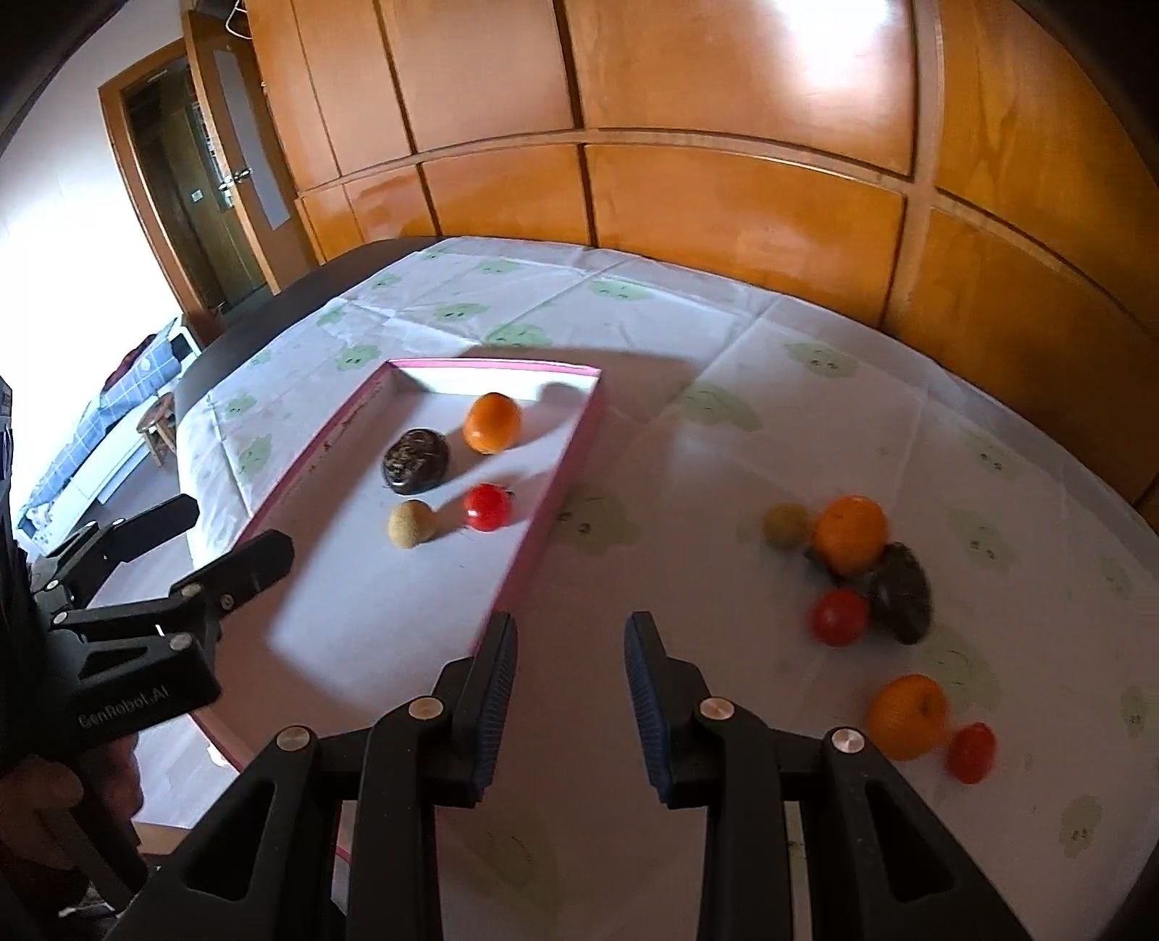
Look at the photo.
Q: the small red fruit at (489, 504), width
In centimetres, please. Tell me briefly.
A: I'd put it at 2.5 cm.
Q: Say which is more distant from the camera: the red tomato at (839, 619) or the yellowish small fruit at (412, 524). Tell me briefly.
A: The yellowish small fruit.
